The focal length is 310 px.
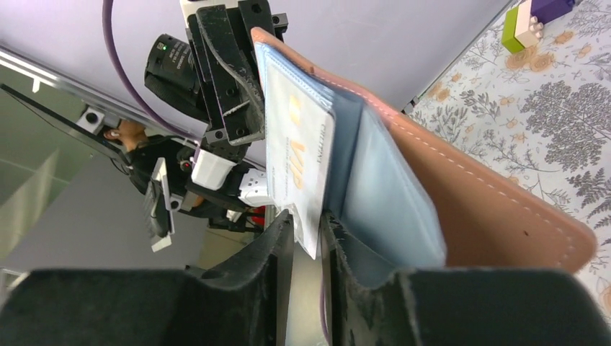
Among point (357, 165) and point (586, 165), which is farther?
point (586, 165)

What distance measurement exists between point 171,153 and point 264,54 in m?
0.706

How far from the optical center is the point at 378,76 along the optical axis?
28.16 inches

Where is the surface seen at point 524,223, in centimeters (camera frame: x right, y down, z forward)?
(4.9, 1.1, 7.1)

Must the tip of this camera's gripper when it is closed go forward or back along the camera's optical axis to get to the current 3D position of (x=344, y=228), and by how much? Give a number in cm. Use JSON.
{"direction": "back", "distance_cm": 3.5}

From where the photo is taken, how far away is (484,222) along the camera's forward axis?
78 millimetres

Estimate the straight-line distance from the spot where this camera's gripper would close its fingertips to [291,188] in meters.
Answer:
0.020

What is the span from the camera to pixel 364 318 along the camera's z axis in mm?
51

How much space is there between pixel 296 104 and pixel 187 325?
0.102 m

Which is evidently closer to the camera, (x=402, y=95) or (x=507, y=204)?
(x=507, y=204)

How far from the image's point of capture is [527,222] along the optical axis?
7.0cm

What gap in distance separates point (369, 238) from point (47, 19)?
789mm

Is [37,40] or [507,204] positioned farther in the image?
[37,40]

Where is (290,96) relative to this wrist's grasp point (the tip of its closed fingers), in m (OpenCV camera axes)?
(-0.007, -0.051, -0.020)

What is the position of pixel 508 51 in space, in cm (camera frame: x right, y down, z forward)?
(32.7, -20.5, 50.5)

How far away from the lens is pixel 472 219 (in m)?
0.080

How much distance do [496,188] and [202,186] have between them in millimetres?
550

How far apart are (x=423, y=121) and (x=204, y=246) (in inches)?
89.40

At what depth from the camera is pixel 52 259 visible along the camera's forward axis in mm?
1826

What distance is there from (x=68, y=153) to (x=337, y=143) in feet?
11.115

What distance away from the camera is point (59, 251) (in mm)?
1855

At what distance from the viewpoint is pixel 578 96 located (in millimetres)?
382

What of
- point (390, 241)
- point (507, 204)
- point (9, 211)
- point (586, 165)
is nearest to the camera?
point (507, 204)

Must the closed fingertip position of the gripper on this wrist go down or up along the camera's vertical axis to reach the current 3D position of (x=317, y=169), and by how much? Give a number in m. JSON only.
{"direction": "up", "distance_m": 0.021}

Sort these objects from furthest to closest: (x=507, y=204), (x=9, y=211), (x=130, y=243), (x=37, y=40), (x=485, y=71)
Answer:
(x=9, y=211)
(x=130, y=243)
(x=37, y=40)
(x=485, y=71)
(x=507, y=204)

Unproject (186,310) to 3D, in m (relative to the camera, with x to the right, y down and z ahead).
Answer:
(-0.014, 0.015, 0.034)

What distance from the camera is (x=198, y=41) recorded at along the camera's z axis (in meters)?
0.227
